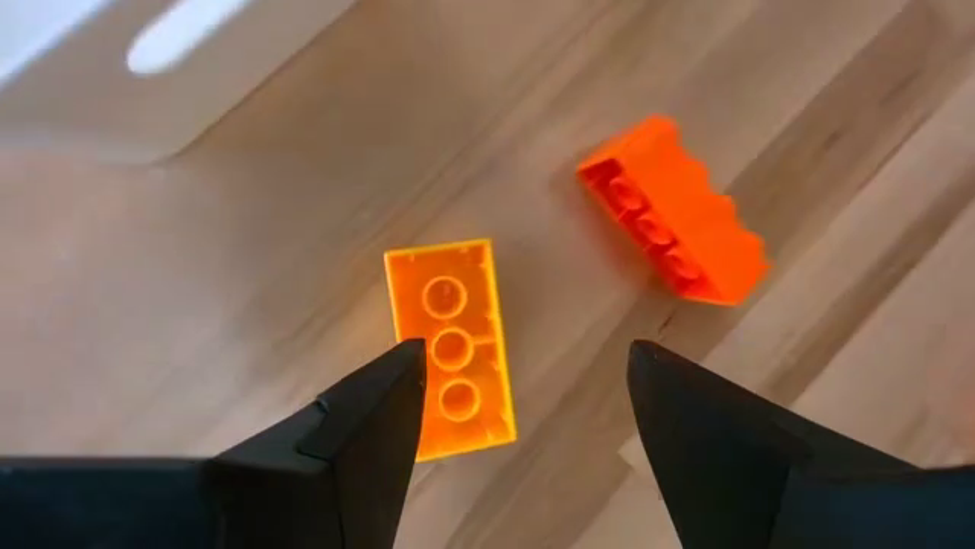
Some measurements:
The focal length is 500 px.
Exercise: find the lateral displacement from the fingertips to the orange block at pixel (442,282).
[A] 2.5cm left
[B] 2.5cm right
A
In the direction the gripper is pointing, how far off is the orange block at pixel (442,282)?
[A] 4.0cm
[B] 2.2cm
A
